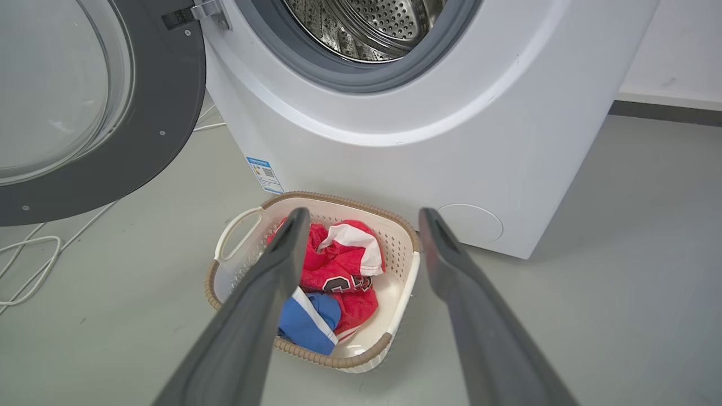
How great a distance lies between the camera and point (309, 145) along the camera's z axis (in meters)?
0.508

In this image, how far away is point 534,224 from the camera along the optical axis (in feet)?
1.387

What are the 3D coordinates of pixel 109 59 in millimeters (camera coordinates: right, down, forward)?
(-311, -176, 336)

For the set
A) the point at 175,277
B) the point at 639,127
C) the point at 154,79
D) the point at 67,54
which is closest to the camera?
the point at 67,54

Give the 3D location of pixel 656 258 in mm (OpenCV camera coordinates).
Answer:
(548, 109, 480)

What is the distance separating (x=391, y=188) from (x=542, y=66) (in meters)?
0.284

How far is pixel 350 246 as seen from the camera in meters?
0.494

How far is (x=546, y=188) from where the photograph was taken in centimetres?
36.9

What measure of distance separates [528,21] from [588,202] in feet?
1.639

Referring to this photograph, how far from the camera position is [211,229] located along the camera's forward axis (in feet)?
2.310

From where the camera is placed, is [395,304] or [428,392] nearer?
[428,392]

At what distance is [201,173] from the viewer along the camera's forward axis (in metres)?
0.886

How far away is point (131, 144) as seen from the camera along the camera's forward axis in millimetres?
400

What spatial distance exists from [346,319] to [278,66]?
0.420 m

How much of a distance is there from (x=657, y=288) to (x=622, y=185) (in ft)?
0.838

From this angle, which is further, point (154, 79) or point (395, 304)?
point (395, 304)

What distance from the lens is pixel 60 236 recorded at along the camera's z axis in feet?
2.577
